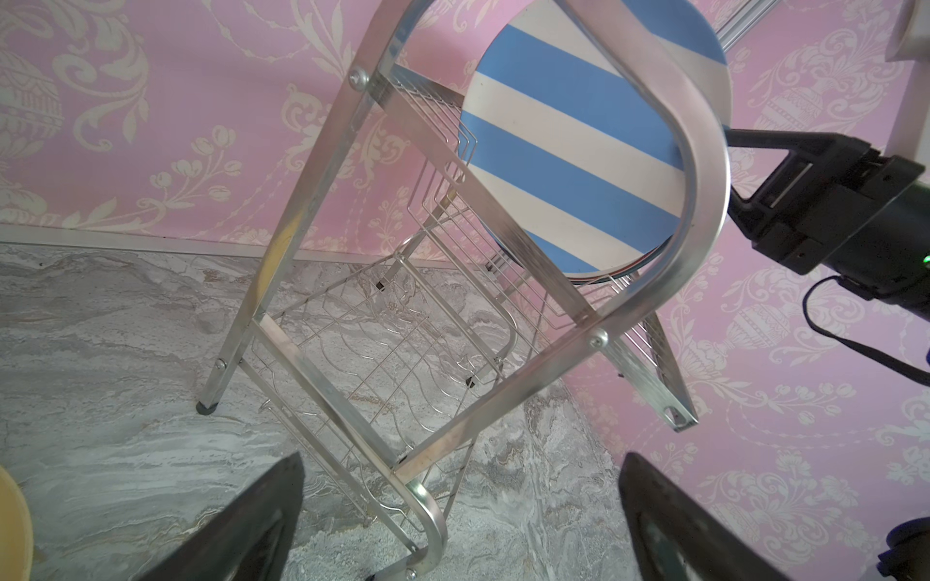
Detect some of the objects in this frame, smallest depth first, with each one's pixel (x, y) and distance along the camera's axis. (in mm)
- blue white striped plate: [568, 146]; 270 mm
- metal wire rack: [390, 374]; 482 mm

